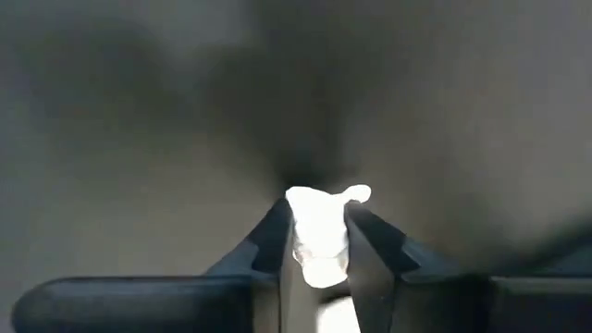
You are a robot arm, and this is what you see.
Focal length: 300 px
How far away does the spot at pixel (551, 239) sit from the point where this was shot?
About 160 mm.
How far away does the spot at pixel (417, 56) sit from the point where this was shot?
About 95 mm.
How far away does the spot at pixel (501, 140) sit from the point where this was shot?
About 118 mm.
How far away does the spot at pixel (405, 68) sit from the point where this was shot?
About 97 mm.
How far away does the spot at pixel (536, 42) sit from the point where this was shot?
About 95 mm.
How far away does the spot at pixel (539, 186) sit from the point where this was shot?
About 135 mm.
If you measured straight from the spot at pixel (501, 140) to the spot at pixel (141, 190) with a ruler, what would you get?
About 143 mm.
